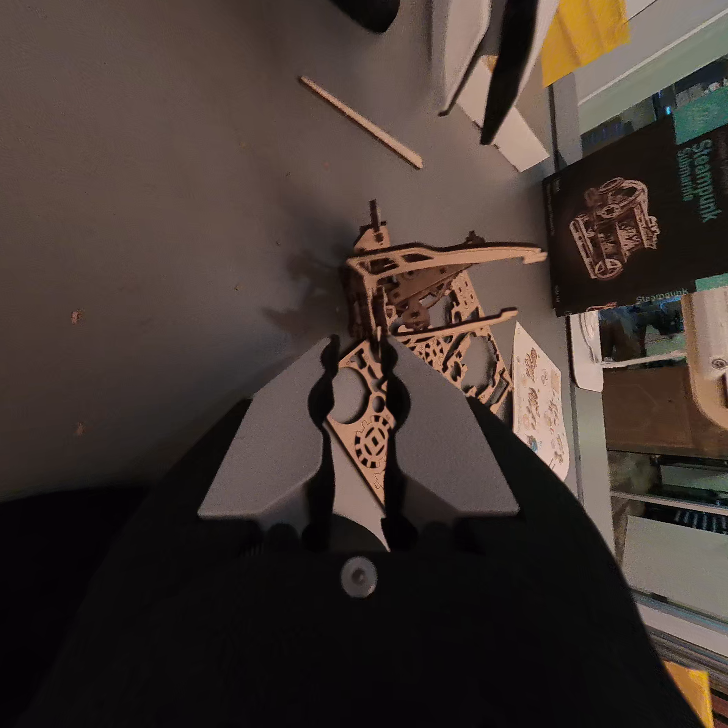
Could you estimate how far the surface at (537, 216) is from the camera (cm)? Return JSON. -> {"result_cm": 40.8}
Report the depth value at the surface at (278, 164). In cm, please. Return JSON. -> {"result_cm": 15.6}
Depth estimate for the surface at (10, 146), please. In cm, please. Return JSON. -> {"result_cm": 9.4}
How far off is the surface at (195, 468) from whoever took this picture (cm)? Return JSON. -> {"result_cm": 7.3}
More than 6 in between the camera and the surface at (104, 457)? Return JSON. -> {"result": false}
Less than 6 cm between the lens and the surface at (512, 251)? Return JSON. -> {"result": false}
